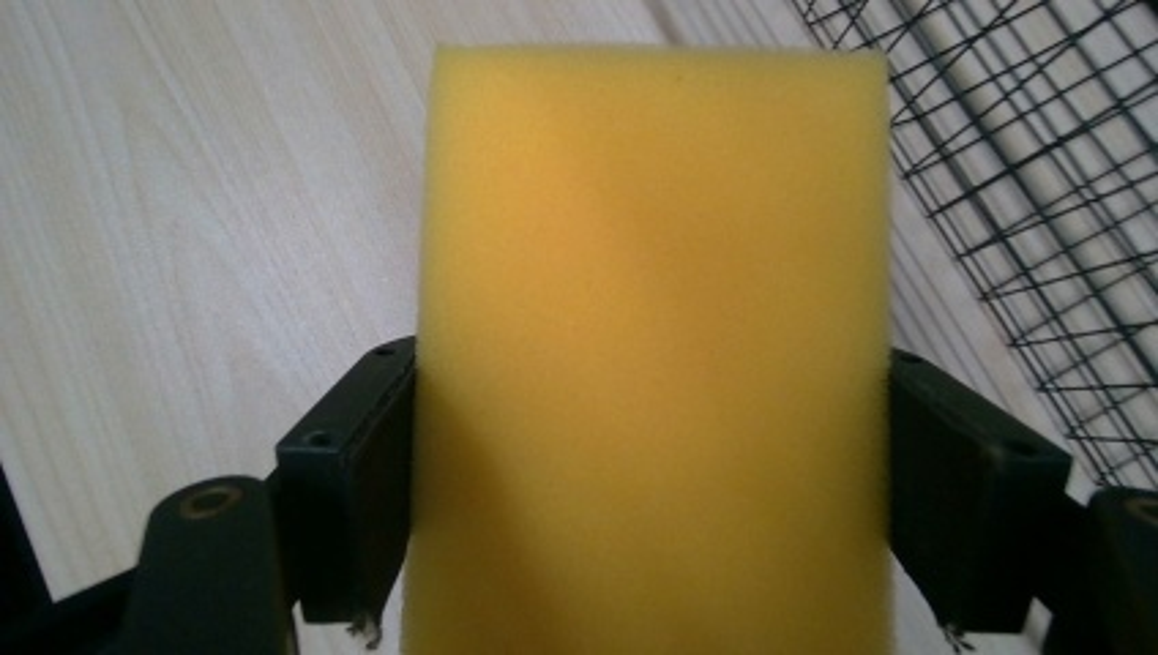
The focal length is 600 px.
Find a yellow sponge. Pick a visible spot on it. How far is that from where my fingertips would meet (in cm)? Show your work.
Where the fingertips would meet: at (625, 361), depth ≈ 11.2 cm
Yellow sponge: at (648, 429), depth ≈ 8.1 cm
Forward = object depth − fingertip depth = 8.1 − 11.2 = -3.1 cm
Right of the fingertips ≈ 0.1 cm
Down from the fingertips ≈ 0.8 cm
Distance = √(forward² + right² + down²) = √((-3.1)² + 0.1² + 0.8²) = 3.2 cm
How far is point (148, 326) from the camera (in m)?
0.168
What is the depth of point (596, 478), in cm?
8.1
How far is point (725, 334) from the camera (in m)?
0.082
